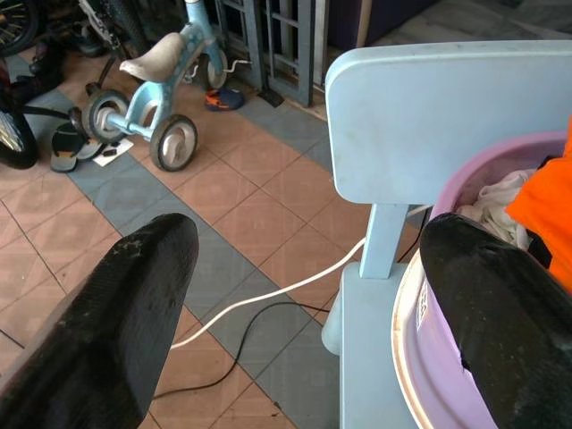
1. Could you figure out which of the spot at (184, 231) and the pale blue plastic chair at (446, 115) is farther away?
The pale blue plastic chair at (446, 115) is deeper.
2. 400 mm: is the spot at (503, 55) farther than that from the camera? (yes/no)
no
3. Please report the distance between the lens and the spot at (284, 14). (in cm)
That's 110.9 cm.
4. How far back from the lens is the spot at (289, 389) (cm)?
It's about 80.0 cm away.
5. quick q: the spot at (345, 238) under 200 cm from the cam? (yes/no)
yes
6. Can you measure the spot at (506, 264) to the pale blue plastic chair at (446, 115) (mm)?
Estimated: 332 mm.
